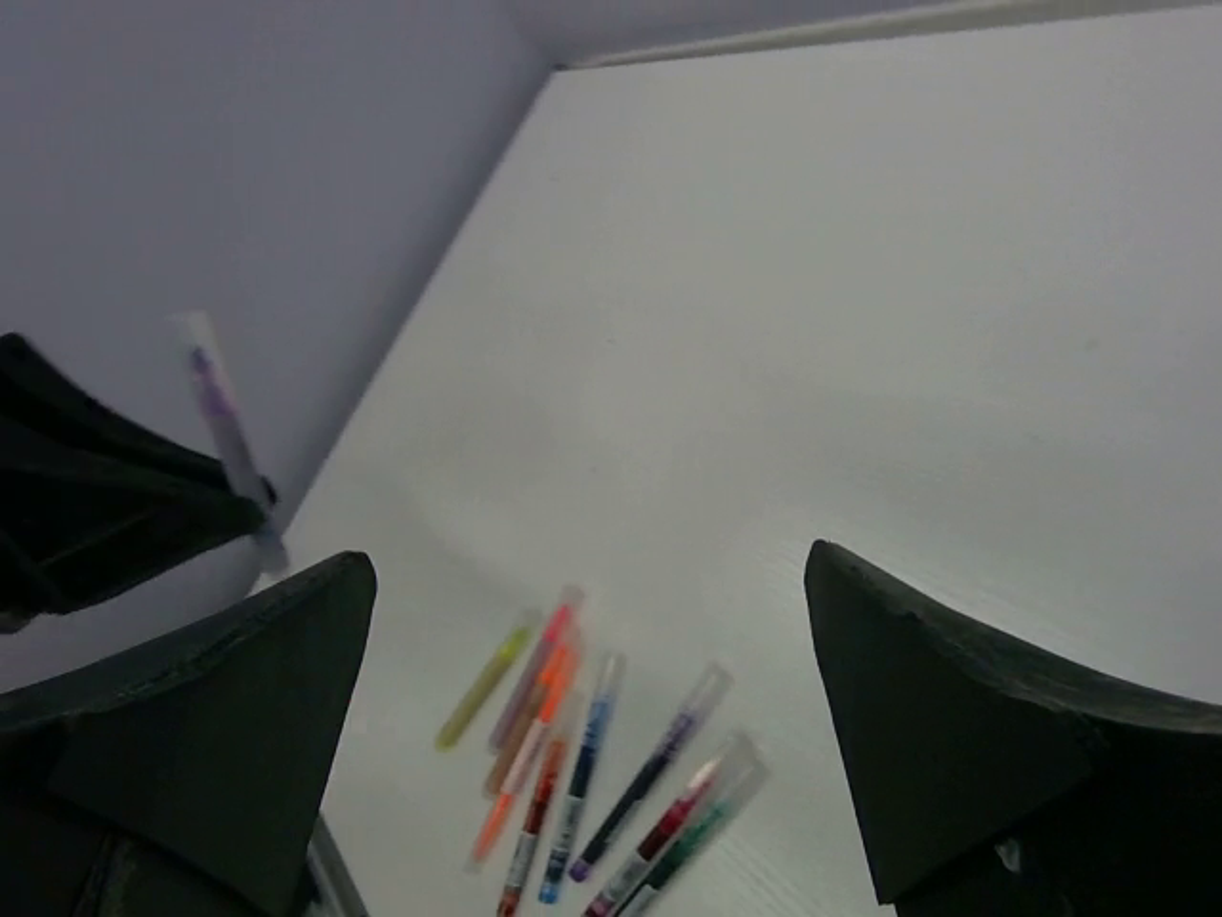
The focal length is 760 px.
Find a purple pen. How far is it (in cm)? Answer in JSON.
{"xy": [711, 688], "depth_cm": 40.1}
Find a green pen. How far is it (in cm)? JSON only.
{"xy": [745, 784], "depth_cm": 36.8}
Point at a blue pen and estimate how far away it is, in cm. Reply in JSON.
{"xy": [613, 663], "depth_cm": 45.0}
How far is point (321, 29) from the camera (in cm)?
70.4
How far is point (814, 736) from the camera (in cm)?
35.6
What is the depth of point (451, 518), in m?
0.613
